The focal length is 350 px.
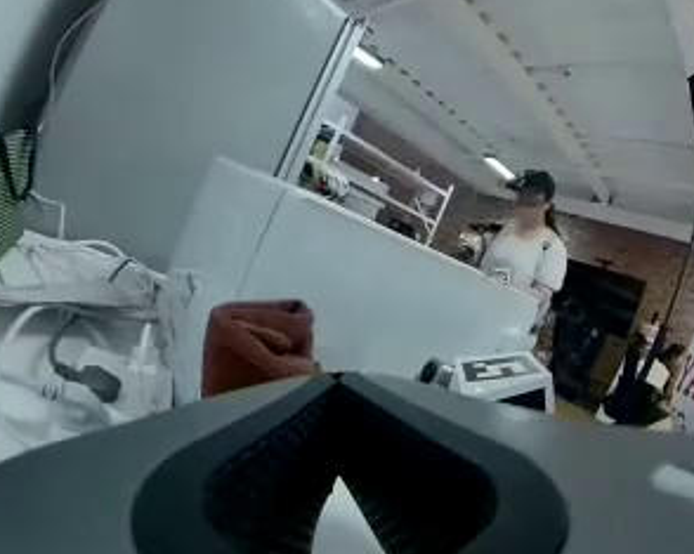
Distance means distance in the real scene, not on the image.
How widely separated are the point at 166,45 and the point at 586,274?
4848 mm

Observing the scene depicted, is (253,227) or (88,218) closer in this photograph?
(253,227)

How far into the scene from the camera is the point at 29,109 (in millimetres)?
545

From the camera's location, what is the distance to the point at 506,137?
4422 millimetres

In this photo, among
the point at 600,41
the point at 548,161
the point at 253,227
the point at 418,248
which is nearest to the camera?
the point at 253,227

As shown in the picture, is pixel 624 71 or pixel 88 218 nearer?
pixel 88 218

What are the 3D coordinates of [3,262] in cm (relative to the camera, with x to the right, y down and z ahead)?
(-46.9, 0.3, 37.3)

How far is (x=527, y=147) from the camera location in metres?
4.276

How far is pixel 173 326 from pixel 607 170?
5217mm

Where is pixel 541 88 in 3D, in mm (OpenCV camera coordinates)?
(1944, -1767, 2928)

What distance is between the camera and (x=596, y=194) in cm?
415.8

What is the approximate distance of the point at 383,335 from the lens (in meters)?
0.367

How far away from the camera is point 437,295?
0.388 metres

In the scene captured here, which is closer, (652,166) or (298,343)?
(298,343)

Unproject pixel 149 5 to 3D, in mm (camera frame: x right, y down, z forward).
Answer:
(-363, -484, 474)

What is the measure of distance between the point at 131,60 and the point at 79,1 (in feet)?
0.970

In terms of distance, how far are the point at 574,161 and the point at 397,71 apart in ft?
7.854

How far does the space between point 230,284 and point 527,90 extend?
3.548 meters

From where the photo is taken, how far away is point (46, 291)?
1.133ft

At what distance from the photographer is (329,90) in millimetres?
806

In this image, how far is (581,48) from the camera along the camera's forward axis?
6.983 ft

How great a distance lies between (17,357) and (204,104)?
22.52 inches

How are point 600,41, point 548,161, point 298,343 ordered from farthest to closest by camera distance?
point 548,161
point 600,41
point 298,343
